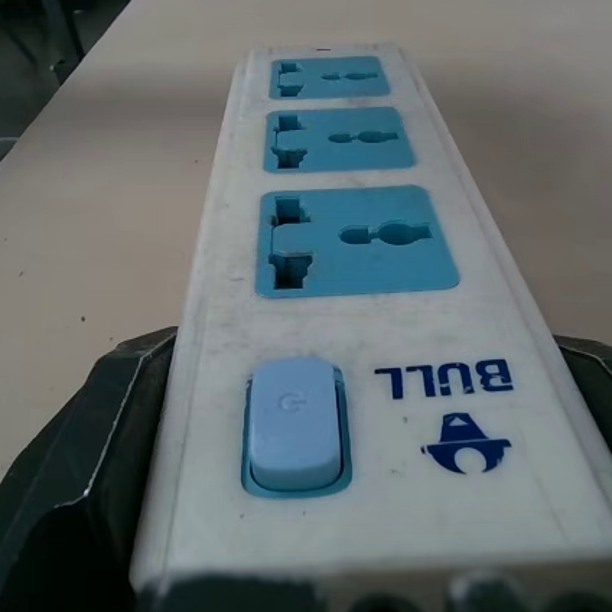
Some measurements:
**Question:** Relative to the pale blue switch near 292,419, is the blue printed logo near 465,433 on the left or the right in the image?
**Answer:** Right

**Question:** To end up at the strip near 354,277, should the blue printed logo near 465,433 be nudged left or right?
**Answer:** Left

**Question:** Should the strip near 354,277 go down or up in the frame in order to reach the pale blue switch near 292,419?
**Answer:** Down

